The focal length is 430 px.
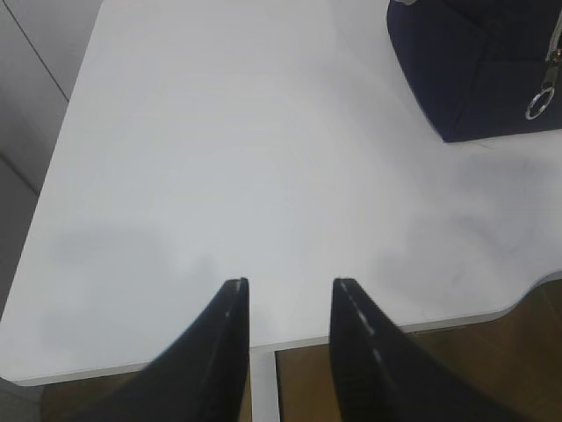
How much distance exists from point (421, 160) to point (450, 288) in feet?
0.405

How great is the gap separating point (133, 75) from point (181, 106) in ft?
0.278

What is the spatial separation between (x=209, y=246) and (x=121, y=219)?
0.082 m

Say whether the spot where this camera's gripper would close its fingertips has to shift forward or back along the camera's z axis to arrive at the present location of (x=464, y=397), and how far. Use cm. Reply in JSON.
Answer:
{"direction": "back", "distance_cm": 5.4}

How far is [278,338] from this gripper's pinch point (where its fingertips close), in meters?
0.177

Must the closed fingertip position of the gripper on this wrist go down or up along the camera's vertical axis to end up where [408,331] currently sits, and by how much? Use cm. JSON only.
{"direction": "down", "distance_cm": 5.4}

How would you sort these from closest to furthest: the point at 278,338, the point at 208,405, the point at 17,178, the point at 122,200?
the point at 208,405, the point at 278,338, the point at 122,200, the point at 17,178

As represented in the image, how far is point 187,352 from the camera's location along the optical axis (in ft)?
0.266

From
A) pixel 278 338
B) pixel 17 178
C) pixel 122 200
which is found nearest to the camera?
pixel 278 338

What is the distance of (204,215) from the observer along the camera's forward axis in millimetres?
354

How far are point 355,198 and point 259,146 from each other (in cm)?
10.4

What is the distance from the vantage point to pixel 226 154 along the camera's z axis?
397 mm

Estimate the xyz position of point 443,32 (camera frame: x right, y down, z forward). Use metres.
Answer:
(0.136, -0.137, 0.363)

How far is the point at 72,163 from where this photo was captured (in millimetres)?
402

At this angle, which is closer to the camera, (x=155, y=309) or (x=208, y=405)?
(x=208, y=405)

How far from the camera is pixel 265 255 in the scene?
12.87 inches

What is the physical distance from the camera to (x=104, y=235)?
0.349 m

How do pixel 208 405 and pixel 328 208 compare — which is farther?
pixel 328 208

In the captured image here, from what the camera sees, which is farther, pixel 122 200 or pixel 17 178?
pixel 17 178

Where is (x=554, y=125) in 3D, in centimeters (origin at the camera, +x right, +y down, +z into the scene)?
(24.3, -6.3, 38.7)

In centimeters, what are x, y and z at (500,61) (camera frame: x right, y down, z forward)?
(16.3, -10.0, 32.4)

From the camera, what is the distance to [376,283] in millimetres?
307

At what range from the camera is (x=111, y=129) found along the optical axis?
1.406 ft

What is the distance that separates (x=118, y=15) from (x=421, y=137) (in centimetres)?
42.5

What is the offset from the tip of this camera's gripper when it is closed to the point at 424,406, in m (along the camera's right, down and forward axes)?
(0.018, -0.005, -0.057)

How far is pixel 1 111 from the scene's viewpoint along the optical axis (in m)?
0.749

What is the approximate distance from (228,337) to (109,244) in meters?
0.283
